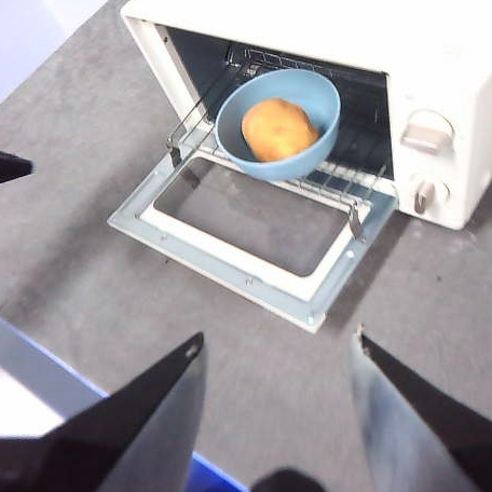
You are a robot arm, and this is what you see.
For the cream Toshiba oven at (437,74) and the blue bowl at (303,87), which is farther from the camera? The blue bowl
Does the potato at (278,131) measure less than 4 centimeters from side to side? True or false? False
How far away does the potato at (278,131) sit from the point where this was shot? 43.7 centimeters
